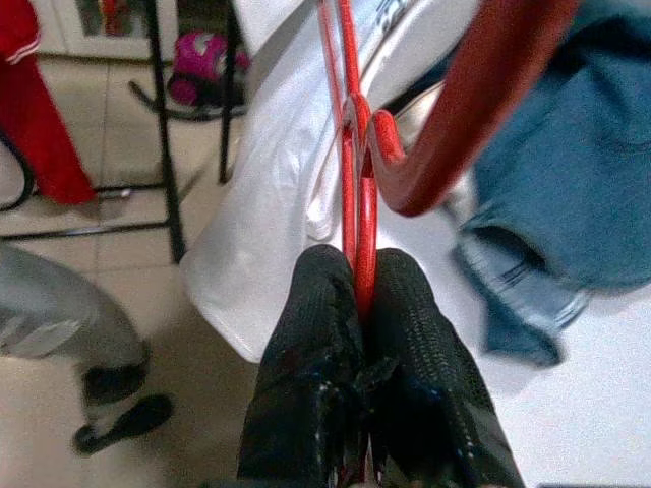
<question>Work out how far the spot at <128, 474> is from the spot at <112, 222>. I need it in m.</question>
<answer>I get 0.558 m.</answer>
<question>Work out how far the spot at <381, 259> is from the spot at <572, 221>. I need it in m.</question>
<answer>I get 0.218 m.</answer>
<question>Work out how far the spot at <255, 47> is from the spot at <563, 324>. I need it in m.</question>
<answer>I get 0.399 m.</answer>
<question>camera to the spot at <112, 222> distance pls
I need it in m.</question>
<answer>The spot at <112, 222> sits about 1.012 m away.</answer>
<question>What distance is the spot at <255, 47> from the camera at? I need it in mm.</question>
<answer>That's 454 mm.</answer>
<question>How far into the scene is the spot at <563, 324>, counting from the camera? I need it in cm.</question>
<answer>It's roughly 25.4 cm from the lens.</answer>
